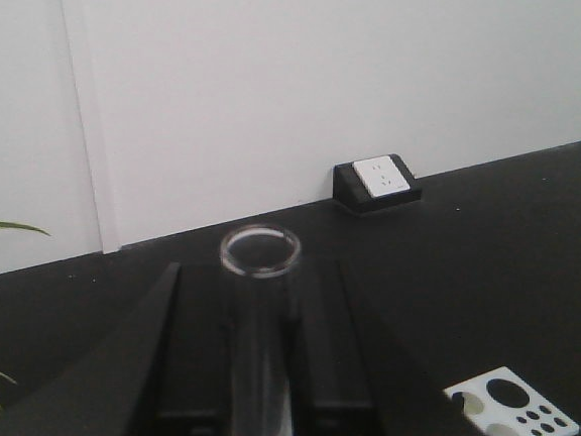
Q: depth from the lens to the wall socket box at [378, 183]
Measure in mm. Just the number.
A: 951
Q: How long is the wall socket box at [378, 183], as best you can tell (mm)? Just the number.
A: 158
